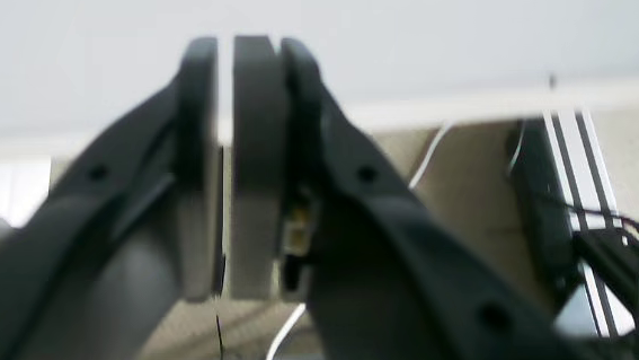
Distance of the surface at (496, 56) from camera < 30 centimetres?
Yes
Distance of the surface at (442, 3) from camera < 30 centimetres?
Yes
Distance of the surface at (373, 25) from camera < 10 centimetres?
No
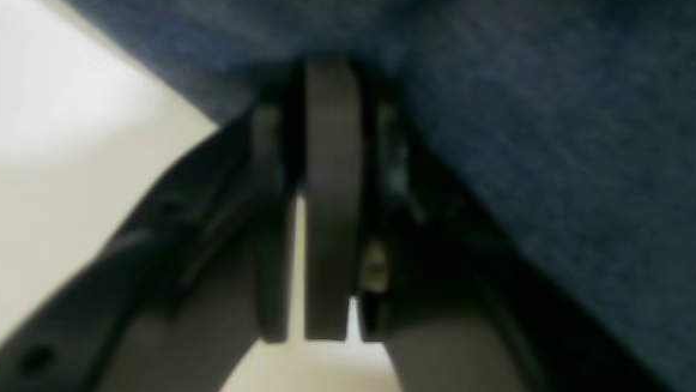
Distance of the surface at (283, 181) from camera < 20 centimetres?
Yes
Distance of the surface at (429, 36) from camera < 20 centimetres?
Yes
Distance of the surface at (8, 229) from camera < 20 centimetres?
Yes
